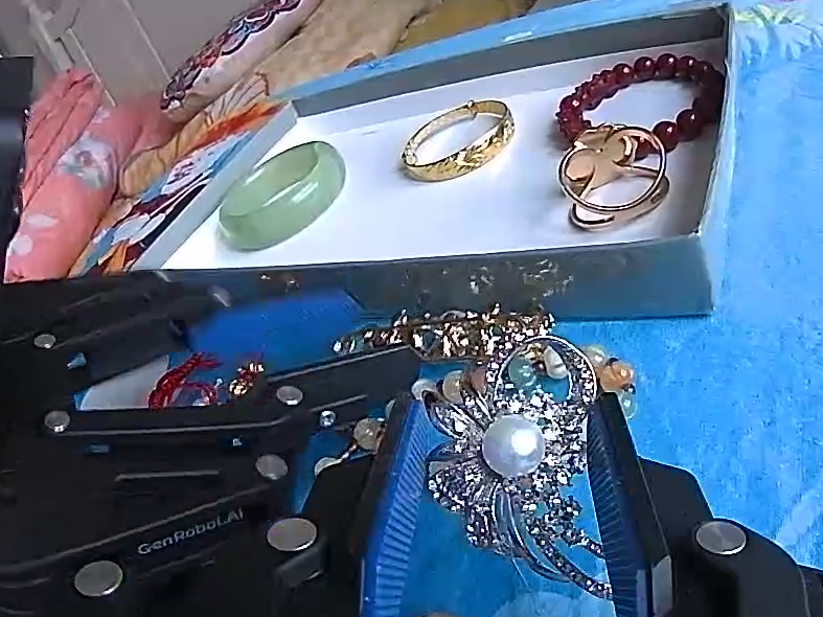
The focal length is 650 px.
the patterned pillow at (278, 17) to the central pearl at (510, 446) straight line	110 centimetres
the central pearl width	1 centimetre
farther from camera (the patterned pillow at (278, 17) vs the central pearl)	the patterned pillow
